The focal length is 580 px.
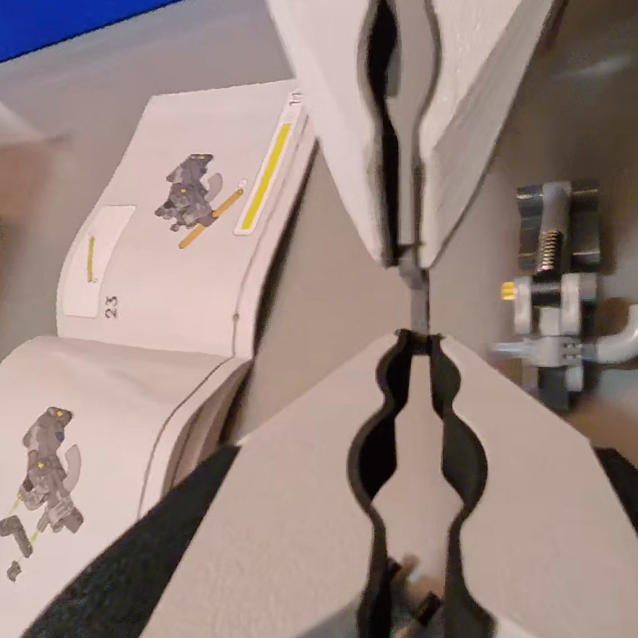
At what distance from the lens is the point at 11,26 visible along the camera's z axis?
0.383 metres

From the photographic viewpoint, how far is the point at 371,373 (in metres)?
0.116

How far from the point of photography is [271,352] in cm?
22.4

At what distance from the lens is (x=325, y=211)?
242 mm

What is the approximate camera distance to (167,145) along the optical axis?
30.2 cm

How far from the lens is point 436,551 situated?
162 millimetres

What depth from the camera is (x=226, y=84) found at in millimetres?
305

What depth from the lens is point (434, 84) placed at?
0.383 feet

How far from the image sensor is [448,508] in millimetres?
166
